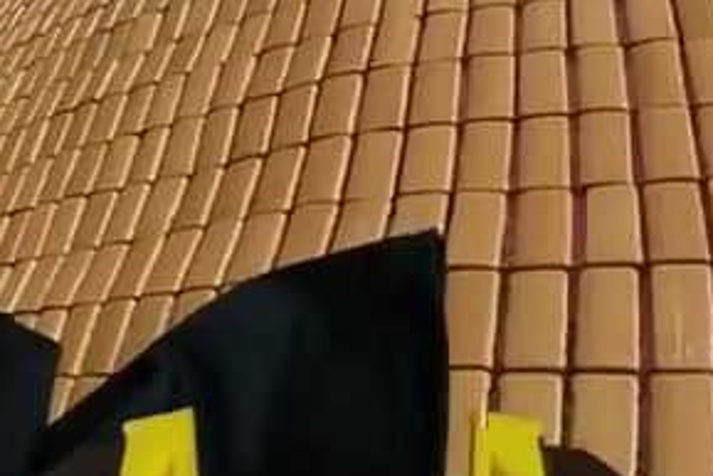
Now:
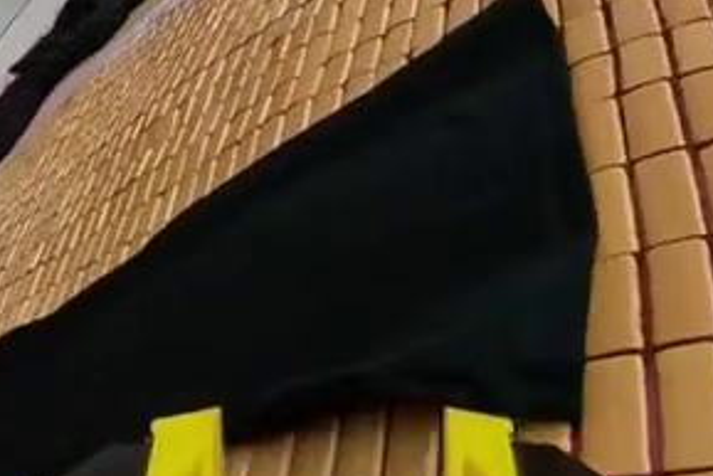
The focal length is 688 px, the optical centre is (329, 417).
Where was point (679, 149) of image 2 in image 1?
out of view
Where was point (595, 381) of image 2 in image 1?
out of view
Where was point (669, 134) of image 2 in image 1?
out of view
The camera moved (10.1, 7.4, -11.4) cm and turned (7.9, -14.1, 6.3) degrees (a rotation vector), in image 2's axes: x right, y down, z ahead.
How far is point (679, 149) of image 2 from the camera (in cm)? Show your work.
Match in image 1: out of view, so can't triangulate
Depth by eye ~ 20.7 cm
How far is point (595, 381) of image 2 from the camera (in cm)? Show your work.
Match in image 1: out of view, so can't triangulate
Depth by eye ~ 19.3 cm
